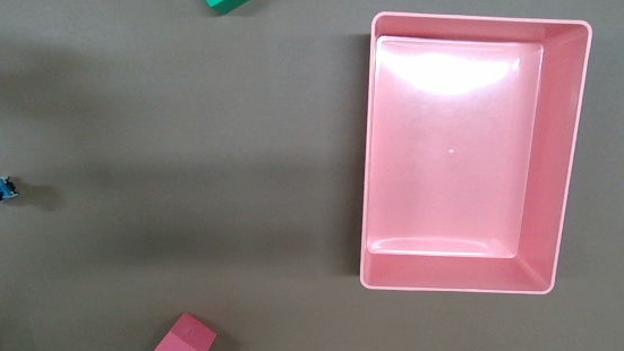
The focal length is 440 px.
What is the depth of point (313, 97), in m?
0.587
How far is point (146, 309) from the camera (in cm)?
66.0
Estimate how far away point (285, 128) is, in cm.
59.6
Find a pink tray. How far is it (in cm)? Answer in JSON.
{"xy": [476, 97], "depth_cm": 58.5}
